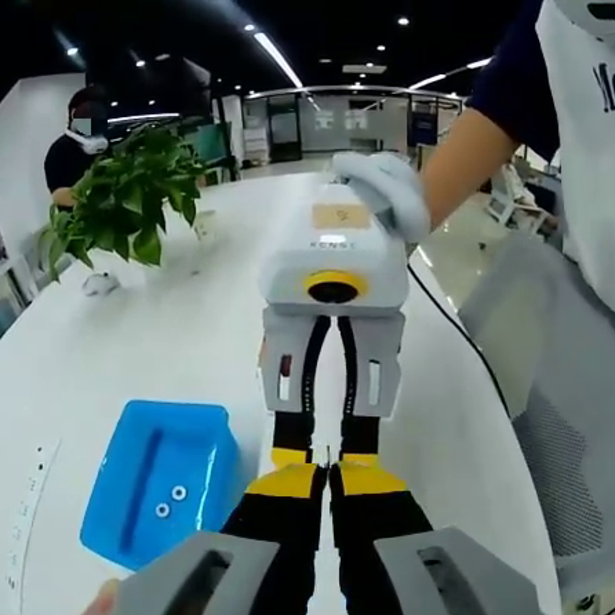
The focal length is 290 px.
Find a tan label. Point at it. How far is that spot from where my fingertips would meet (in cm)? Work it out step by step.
Where the fingertips would meet: pixel (331, 467), depth: about 11.6 cm
Tan label: pixel (328, 217), depth: about 12.1 cm
Forward = object depth - fingertip depth = 12.1 - 11.6 = 0.5 cm
Right of the fingertips: about -0.1 cm
Down from the fingertips: about -10.9 cm
Straight-line distance = sqrt(forward^2 + right^2 + down^2) = sqrt(0.5^2 + (-0.1)^2 + (-10.9)^2) = 10.9 cm
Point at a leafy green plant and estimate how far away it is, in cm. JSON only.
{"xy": [150, 168], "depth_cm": 40.9}
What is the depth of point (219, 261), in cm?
61.0
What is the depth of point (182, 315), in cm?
45.7
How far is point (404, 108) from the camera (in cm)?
460.0
